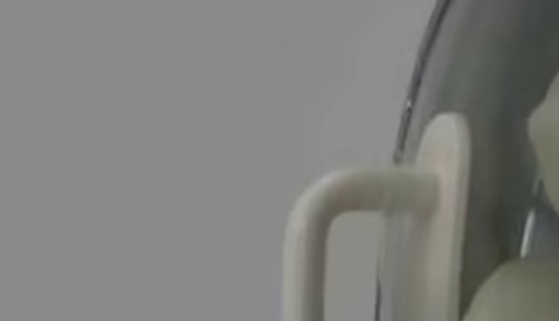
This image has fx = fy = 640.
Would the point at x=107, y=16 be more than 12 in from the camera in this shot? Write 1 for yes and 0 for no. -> 1
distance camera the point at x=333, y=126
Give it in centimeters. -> 57.8 cm.
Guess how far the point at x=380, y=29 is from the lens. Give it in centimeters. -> About 58.8 cm from the camera.
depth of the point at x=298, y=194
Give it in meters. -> That's 0.573 m.
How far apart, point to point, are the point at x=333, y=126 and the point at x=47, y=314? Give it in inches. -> Around 11.8 in.
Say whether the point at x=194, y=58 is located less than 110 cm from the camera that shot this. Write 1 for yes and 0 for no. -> 1
